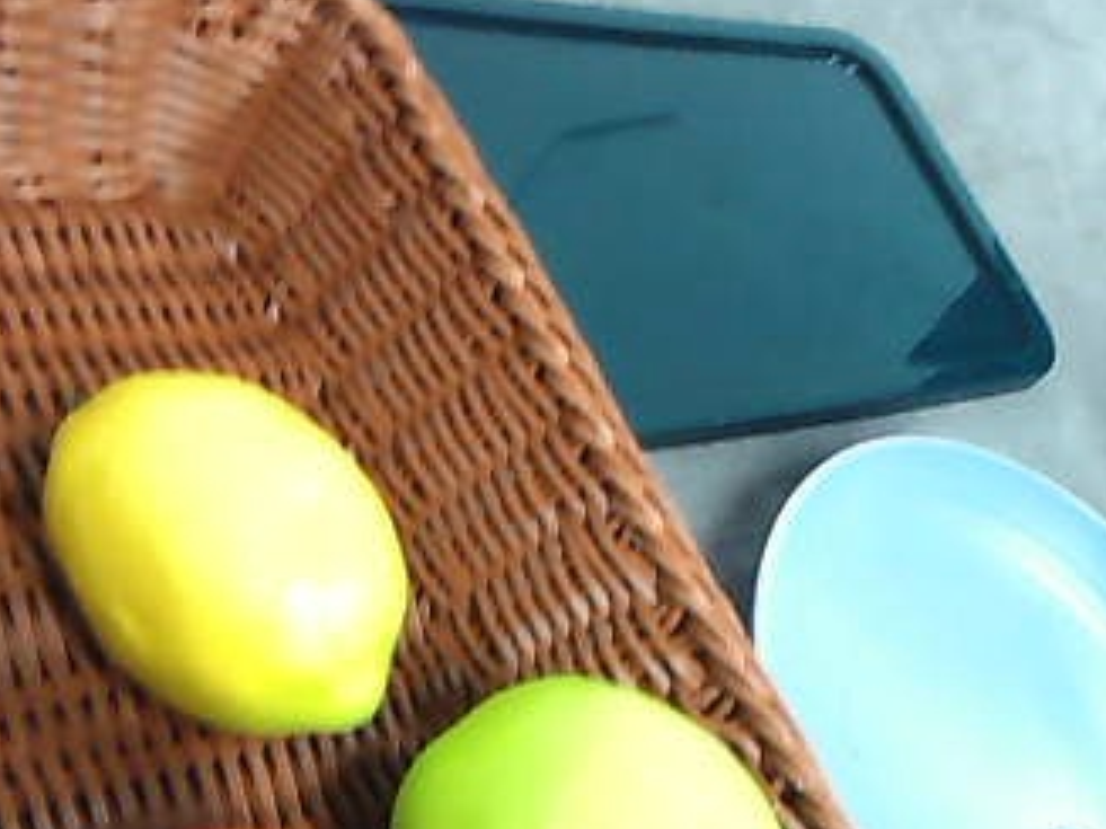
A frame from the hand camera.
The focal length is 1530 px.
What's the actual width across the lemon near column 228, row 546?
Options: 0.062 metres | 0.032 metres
0.062 metres
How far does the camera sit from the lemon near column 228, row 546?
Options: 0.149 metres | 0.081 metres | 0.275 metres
0.275 metres
